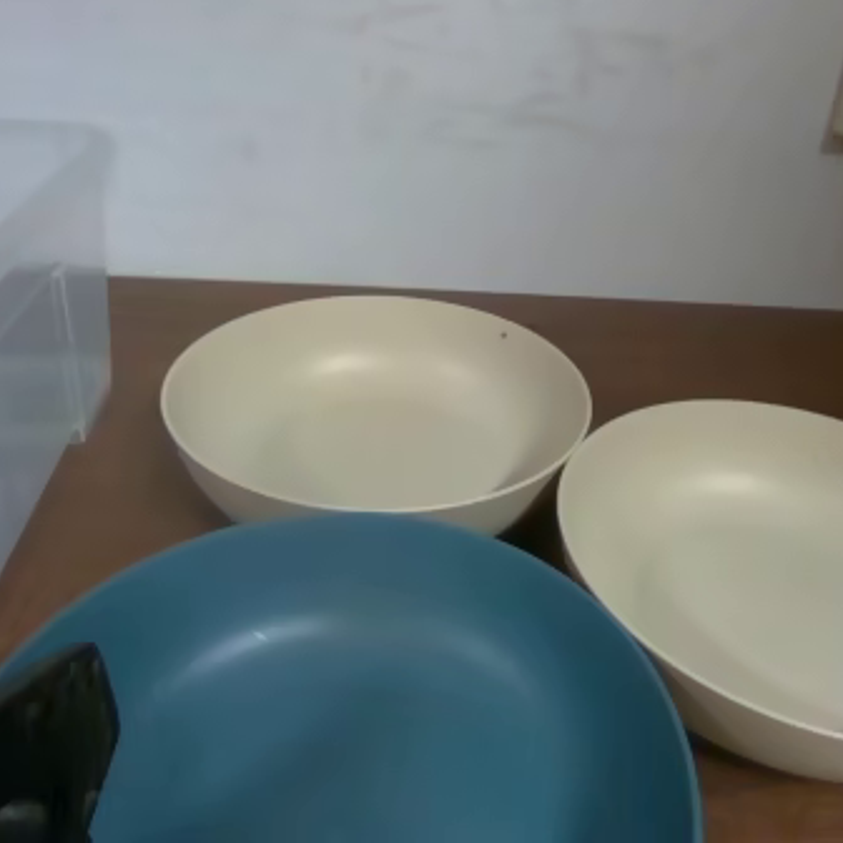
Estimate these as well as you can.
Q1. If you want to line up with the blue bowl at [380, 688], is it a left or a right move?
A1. left

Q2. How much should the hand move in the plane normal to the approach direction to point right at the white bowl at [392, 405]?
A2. 6.6 cm to the left, 13.0 cm down

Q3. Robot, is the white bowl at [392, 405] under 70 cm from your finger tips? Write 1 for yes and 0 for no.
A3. 1

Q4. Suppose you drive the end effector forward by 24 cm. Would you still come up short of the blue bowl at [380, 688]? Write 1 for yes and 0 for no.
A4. 0

